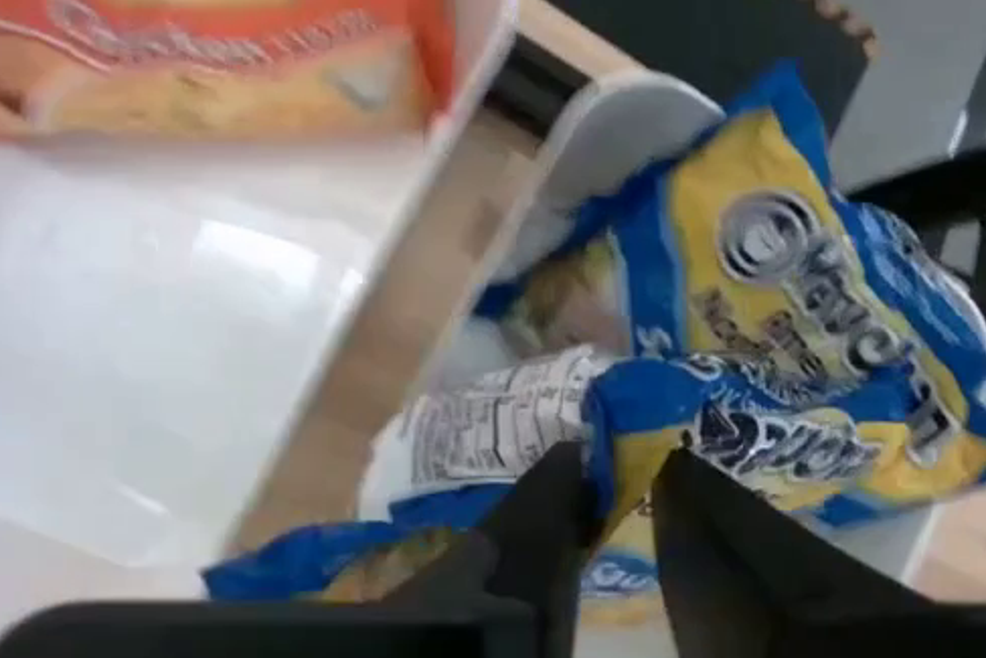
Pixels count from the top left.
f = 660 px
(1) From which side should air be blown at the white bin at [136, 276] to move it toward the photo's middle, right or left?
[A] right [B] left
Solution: [B] left
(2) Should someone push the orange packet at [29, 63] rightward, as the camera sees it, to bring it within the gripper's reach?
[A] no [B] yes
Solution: [B] yes
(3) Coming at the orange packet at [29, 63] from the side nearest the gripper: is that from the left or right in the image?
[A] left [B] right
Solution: [B] right
